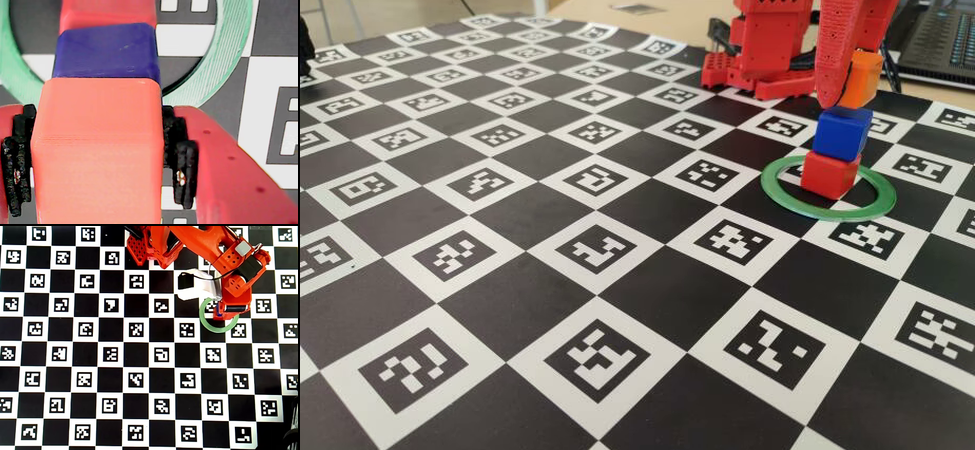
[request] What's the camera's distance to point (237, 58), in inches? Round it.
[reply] Approximately 4 inches.
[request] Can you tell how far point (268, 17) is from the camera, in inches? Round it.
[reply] I'd estimate 4 inches.
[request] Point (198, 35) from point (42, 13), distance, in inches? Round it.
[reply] Straight line: 2 inches.
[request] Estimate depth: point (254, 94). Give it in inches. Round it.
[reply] Roughly 4 inches from the viewpoint.
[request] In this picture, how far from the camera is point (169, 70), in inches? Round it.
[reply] About 4 inches.
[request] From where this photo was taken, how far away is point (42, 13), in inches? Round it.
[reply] Roughly 4 inches.
